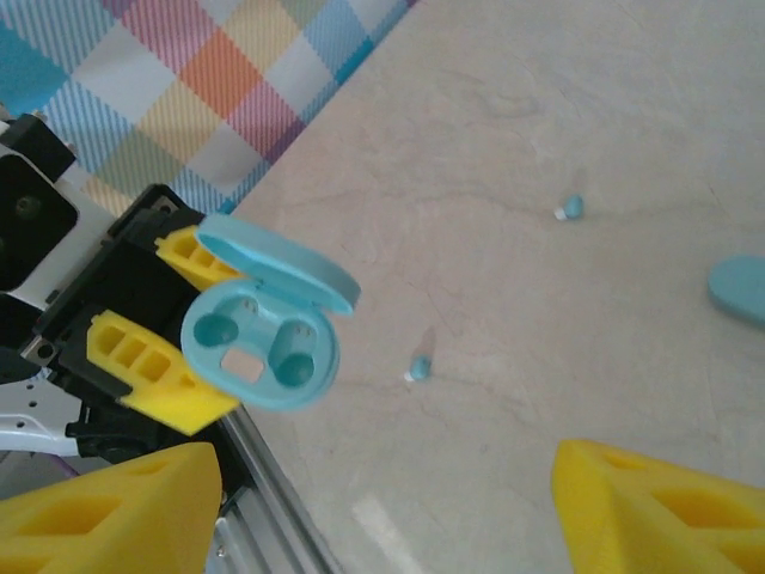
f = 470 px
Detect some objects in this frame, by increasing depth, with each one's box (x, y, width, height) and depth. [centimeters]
blue oval object: [180, 214, 180, 196], 16.4 cm
blue oval object: [708, 256, 57, 72], 32.6 cm
blue oval object: [563, 195, 22, 25], 42.5 cm
blue oval object: [408, 355, 24, 25], 43.2 cm
colorful checkered cloth: [0, 0, 415, 213], 65.6 cm

